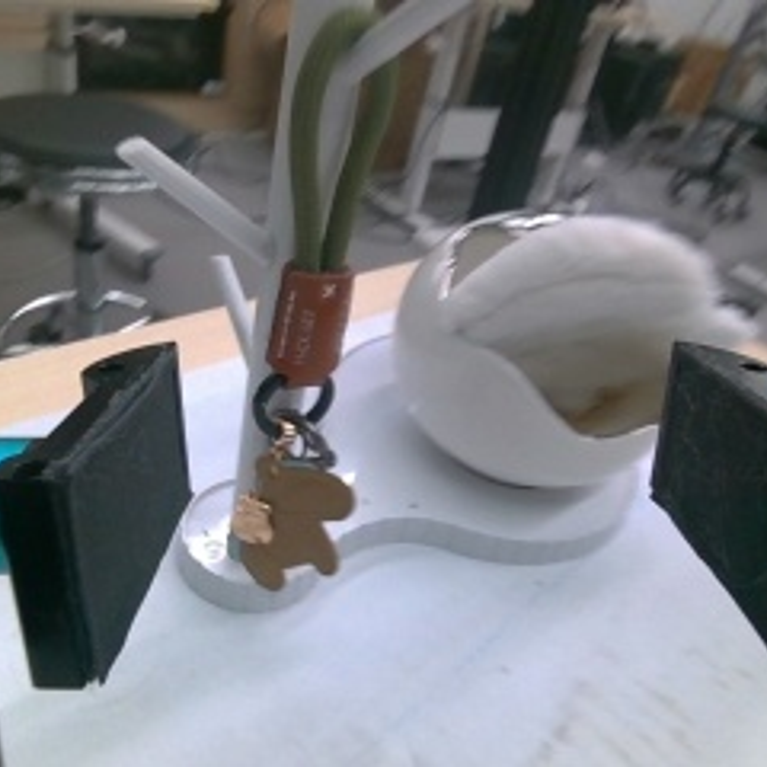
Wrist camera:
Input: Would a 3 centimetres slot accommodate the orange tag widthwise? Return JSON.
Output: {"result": true}
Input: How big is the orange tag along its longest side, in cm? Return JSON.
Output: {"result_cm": 3.3}
